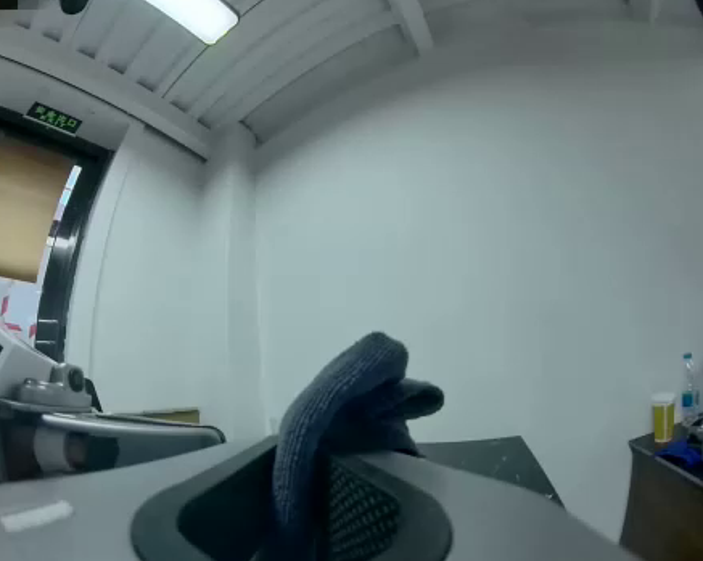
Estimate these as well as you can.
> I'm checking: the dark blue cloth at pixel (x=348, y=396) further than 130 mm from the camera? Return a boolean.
False
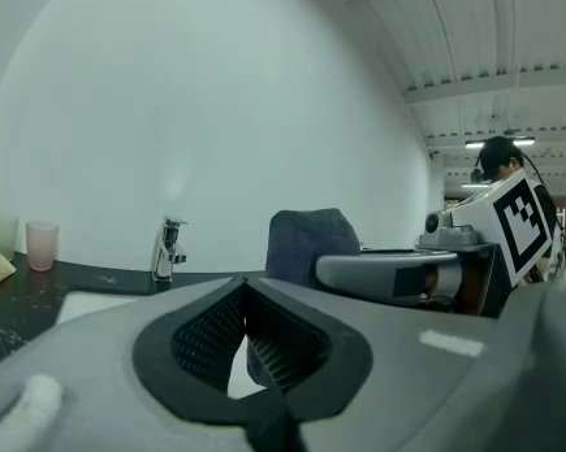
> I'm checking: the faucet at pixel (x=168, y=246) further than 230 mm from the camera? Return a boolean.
True
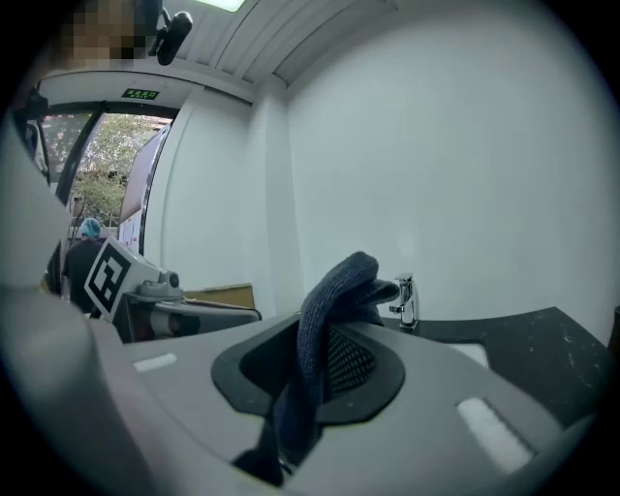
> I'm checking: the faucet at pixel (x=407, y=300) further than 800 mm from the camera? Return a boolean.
False
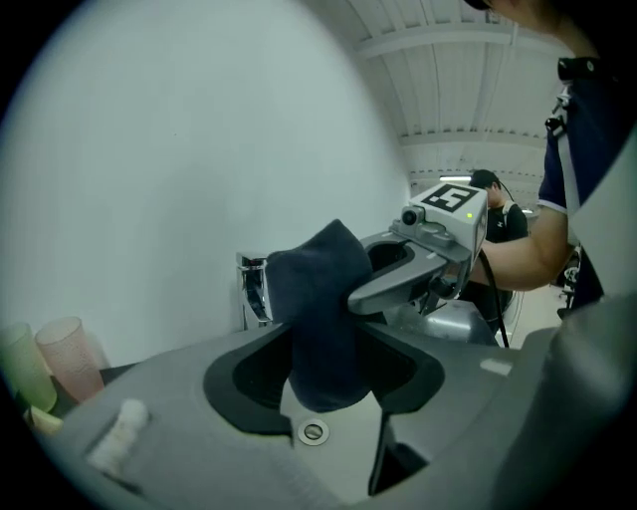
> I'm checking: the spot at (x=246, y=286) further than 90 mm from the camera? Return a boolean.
True
